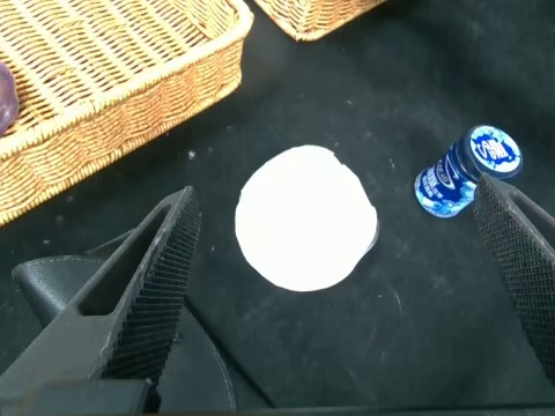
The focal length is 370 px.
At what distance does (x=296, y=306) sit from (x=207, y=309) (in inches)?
2.44

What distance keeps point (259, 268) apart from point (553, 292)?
0.685 feet

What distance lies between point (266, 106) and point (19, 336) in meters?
0.240

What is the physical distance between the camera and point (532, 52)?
440mm

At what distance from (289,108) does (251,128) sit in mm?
43

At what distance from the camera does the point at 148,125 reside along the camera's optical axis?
282mm

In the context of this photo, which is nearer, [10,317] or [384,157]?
[10,317]

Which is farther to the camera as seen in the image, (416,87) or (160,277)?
(416,87)

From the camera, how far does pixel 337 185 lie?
28.0 cm

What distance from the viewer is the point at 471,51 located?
0.417 meters

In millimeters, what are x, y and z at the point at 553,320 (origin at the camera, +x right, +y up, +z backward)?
(64, -26, -81)

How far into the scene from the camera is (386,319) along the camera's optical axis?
0.905 ft

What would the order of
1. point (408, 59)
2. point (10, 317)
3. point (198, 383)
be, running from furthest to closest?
point (408, 59)
point (10, 317)
point (198, 383)

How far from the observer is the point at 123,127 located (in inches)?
10.41

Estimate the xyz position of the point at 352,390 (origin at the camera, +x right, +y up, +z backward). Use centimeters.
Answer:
(5.1, -12.4, -25.1)

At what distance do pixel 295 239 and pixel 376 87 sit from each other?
19.4 cm

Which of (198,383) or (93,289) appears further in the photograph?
(198,383)

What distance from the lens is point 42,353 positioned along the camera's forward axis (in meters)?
0.069

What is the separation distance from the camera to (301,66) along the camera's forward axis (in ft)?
1.172

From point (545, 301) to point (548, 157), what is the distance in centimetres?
37.9

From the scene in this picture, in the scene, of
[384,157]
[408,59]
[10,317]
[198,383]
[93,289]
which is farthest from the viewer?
[408,59]

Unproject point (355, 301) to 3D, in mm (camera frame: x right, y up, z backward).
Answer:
(59, -70, -277)

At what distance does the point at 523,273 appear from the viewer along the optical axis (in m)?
0.092
